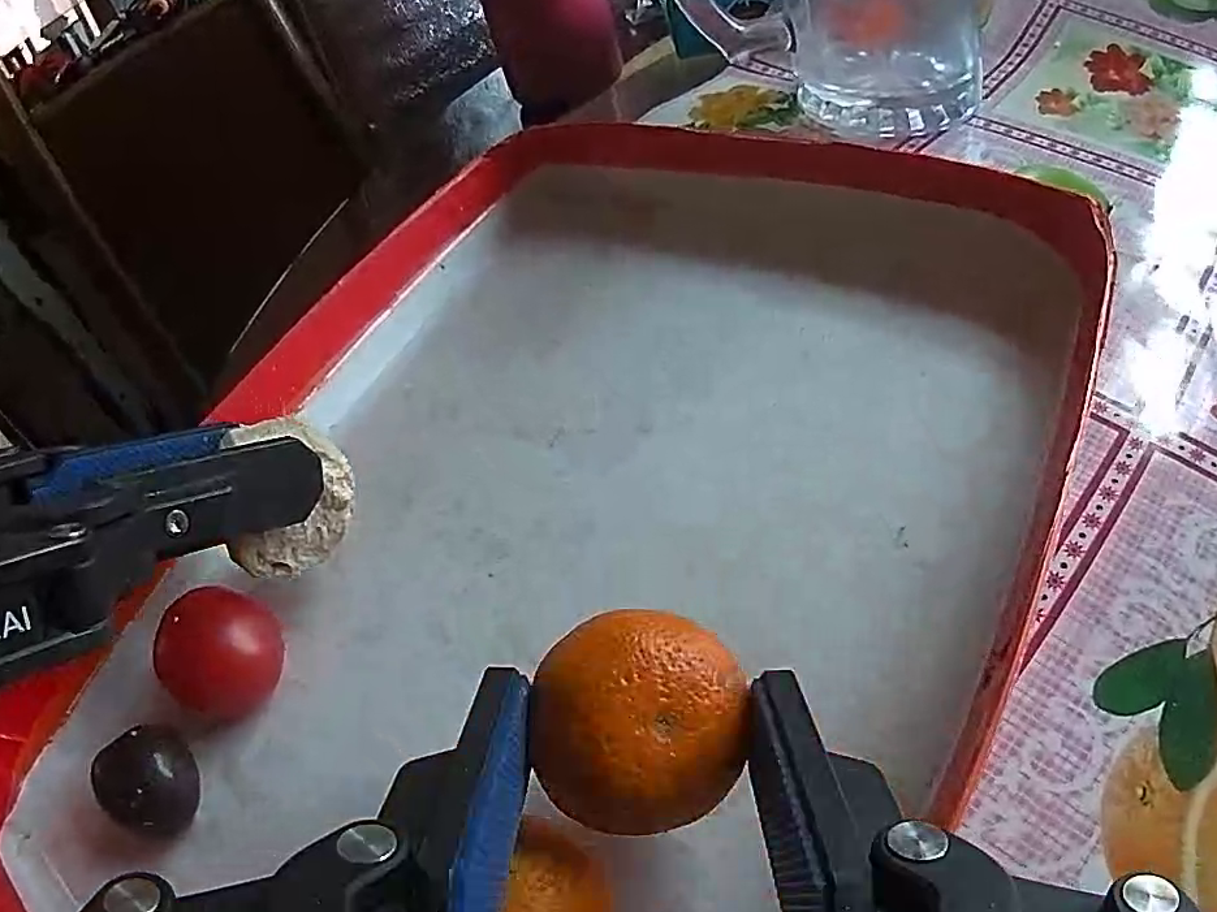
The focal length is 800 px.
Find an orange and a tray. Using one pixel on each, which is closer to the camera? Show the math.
Orange: at (638, 730), depth: about 11.0 cm
Tray: at (768, 390), depth: about 20.2 cm
Comparison: 11.0 < 20.2
Closer: orange
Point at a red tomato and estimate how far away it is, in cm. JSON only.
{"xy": [219, 648], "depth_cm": 16.0}
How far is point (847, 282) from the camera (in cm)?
21.9
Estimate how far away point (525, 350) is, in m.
0.235
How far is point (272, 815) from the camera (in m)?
0.157
